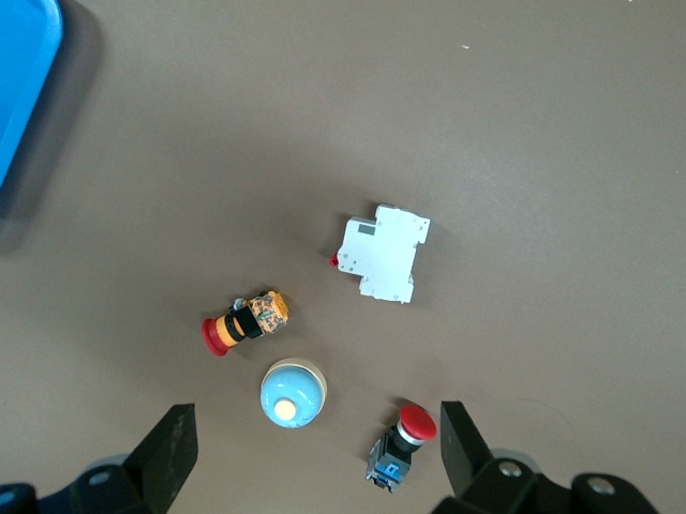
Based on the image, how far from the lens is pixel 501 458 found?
0.11m

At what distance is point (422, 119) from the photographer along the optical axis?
35.4cm

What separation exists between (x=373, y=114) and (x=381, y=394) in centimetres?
26.4

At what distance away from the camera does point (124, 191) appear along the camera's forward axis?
39.6 centimetres

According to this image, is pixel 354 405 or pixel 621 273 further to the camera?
pixel 354 405

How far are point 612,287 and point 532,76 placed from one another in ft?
0.64

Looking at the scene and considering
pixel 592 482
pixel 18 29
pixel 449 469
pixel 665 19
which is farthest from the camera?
pixel 18 29

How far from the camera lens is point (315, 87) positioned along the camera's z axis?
1.176 ft

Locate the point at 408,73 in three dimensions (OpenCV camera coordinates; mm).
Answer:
(53, -156, 348)

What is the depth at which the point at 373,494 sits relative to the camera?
0.43m

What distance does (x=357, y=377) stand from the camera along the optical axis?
0.41m

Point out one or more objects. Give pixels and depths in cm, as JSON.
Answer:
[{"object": "red push button", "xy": [402, 441], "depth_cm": 37.6}, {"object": "white circuit breaker", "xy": [385, 254], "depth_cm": 34.6}]

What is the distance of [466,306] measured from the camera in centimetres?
38.1

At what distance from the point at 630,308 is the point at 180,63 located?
0.46 m

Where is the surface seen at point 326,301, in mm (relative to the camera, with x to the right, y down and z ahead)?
(-18, 41, 396)

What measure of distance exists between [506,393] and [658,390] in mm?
134

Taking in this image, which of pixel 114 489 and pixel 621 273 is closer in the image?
pixel 114 489

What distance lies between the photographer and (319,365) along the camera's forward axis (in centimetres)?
41.0
